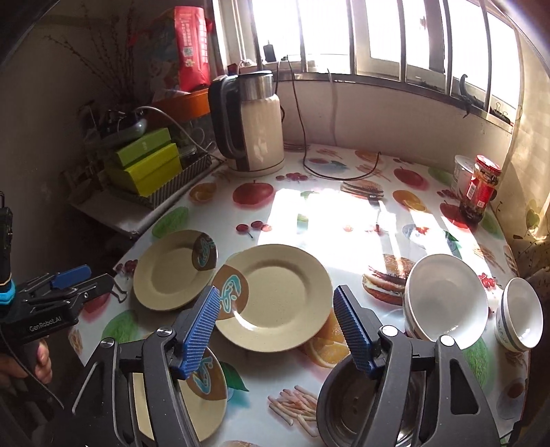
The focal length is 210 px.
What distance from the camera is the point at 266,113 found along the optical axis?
393mm

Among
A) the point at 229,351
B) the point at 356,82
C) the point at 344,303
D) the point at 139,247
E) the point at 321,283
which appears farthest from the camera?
the point at 356,82

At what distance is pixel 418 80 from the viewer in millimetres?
366

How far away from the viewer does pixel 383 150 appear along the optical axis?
0.529 metres

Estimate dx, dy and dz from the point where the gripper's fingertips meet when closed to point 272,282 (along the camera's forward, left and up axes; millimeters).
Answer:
(136, 4, -26)

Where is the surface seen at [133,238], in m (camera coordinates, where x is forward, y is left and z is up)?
(0.393, 0.312, -0.011)

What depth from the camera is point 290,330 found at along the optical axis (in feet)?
0.702

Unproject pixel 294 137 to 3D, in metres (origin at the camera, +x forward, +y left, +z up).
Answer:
(0.612, -0.062, 0.303)

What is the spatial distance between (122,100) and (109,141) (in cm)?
43.8

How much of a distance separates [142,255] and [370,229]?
0.386 m

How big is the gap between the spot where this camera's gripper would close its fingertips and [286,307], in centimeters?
12.1

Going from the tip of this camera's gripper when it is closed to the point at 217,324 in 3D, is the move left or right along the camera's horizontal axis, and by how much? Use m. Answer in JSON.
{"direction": "left", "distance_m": 0.066}

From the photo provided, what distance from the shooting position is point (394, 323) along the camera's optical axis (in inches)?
8.25

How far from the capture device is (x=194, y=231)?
333 millimetres

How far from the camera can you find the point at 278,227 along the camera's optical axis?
1.145 ft

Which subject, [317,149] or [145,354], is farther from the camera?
[317,149]

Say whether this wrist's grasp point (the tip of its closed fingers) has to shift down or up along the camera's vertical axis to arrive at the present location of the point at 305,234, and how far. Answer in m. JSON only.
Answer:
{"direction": "up", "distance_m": 0.035}

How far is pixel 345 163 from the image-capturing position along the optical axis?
0.494m

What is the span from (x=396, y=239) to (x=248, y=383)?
0.296 m

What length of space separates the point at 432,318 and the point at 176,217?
1.519 feet

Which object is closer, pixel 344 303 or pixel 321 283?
pixel 344 303

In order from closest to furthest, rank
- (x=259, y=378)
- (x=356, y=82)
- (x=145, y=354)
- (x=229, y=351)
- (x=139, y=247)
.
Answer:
(x=145, y=354) < (x=259, y=378) < (x=229, y=351) < (x=139, y=247) < (x=356, y=82)

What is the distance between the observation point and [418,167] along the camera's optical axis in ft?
1.535

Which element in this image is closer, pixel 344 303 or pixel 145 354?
pixel 145 354

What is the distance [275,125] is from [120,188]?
47.6 cm

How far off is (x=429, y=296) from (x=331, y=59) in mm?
613

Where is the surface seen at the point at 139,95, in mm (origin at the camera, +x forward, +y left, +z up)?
(559, 524, 533)
